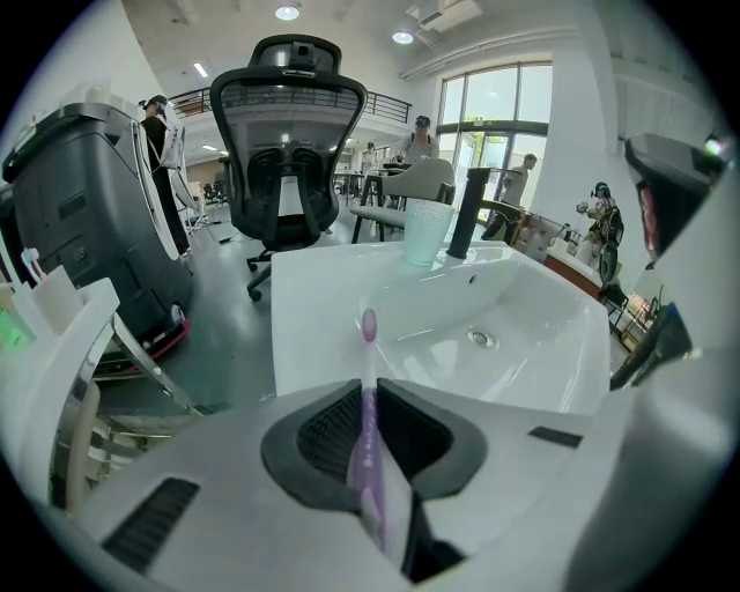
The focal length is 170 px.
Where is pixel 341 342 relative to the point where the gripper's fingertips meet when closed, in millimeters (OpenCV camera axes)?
(-30, -13, 30)

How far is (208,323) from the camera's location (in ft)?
2.191

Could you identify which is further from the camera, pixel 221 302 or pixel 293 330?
pixel 221 302

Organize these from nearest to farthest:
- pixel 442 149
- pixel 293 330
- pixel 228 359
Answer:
pixel 293 330, pixel 228 359, pixel 442 149

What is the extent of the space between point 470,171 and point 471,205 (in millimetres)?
63

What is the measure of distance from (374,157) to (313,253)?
4.398 m

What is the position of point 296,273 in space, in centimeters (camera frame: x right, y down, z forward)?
(-9.1, -2.6, 21.1)

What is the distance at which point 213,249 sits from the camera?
1357 mm

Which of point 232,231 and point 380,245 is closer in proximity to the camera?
point 380,245

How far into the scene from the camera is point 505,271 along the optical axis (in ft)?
1.221

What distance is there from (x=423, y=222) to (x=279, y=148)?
0.627m

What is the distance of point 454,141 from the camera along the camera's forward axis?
3.432 meters

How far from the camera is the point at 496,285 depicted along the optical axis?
37.6 centimetres

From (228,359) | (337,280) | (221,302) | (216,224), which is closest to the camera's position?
(337,280)

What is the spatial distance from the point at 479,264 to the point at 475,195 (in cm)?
13.4

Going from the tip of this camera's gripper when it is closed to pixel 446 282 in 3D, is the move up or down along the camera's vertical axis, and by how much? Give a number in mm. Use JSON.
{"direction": "up", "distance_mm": 74}

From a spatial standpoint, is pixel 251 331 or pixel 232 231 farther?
pixel 232 231

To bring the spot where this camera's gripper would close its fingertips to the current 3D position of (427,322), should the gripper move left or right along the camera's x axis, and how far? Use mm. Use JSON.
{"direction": "right", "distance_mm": 103}

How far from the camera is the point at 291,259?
23.7 cm

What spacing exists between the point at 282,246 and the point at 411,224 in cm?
65.4

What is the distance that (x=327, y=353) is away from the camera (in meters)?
0.129

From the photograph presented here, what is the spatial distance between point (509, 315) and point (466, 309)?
0.174 m

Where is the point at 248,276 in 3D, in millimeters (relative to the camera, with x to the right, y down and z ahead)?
(-796, -115, 1021)

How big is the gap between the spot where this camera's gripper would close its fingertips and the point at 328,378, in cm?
3.5

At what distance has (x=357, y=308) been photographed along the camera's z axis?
0.180 metres

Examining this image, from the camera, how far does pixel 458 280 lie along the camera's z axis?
0.998ft

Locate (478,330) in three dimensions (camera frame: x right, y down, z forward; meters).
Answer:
(0.250, 0.082, 0.356)
